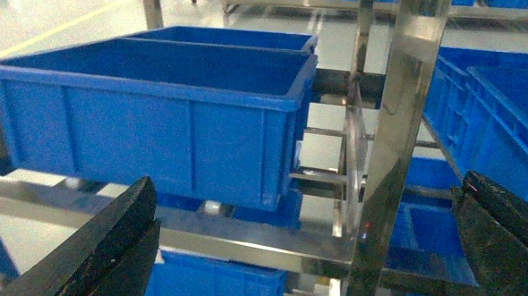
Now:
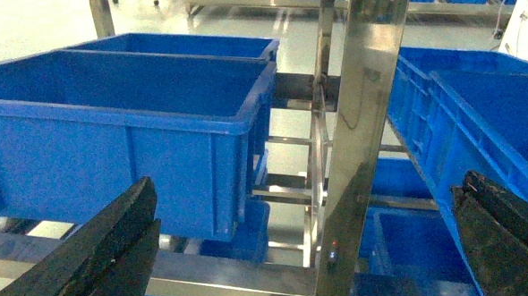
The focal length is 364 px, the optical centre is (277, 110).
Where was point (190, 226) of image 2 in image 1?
[238, 195]
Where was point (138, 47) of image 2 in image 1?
[184, 39]
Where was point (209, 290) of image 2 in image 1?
[253, 250]
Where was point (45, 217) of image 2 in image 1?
[112, 179]
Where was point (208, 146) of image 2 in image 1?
[260, 120]
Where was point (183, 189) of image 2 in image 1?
[234, 159]
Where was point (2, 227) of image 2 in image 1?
[74, 187]
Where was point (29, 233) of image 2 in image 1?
[98, 193]
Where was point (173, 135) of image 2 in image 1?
[230, 110]
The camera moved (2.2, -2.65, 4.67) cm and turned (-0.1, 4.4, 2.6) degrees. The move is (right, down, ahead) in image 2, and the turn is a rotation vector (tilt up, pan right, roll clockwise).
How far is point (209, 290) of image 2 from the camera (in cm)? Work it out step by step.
Same point in image 1: (253, 250)
Lens distortion: small
Corrected for the turn = (253, 250) rotated by (0.1, -4.4, -2.6) degrees = (231, 252)
Shift in y = 252 - 290 = -38 px
Pixels from centre = 252 - 110 = 142 px
Depth = (focal length · move down - pixels from centre · move ahead) / shift = (364 · (-2.65) - 142 · 4.67) / (-38) = (-964.6 - 663.14) / (-38) = -1627.74 / (-38) = 42.8 cm
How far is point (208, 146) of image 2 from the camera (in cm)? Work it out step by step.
Same point in image 1: (260, 120)
Lens distortion: small
Corrected for the turn = (260, 120) rotated by (0.1, -4.4, -2.6) degrees = (232, 121)
Shift in y = 121 - 146 = -25 px
Pixels from centre = 121 - 110 = 11 px
Depth = (focal length · move down - pixels from centre · move ahead) / shift = (364 · (-2.65) - 11 · 4.67) / (-25) = (-964.6 - 51.37) / (-25) = -1015.97 / (-25) = 40.6 cm
